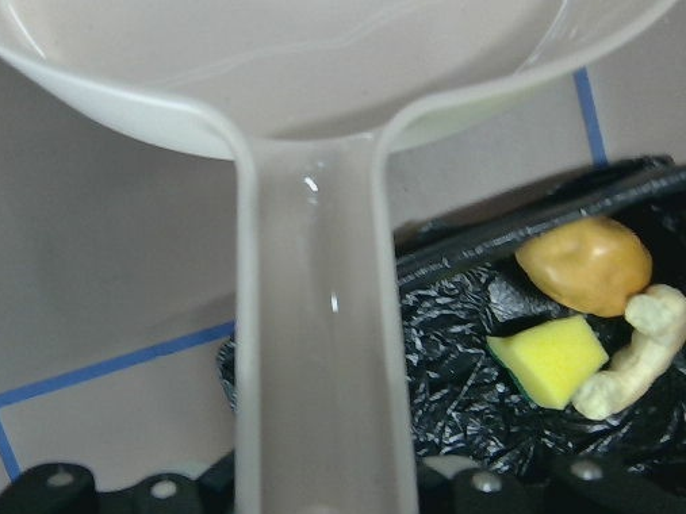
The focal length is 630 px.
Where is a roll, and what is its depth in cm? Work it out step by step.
Location: (591, 261)
Edges: (553, 228), (627, 302)
Size in pixels = √((627 - 553)² + (302 - 228)²) = 105 px
Actual size ≈ 6.9 cm
Depth = focal length · actual size / size in pixels = 630 · 6.9 / 105 = 41.4 cm
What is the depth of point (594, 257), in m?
0.401
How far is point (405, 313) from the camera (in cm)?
42.6
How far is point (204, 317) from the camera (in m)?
0.448
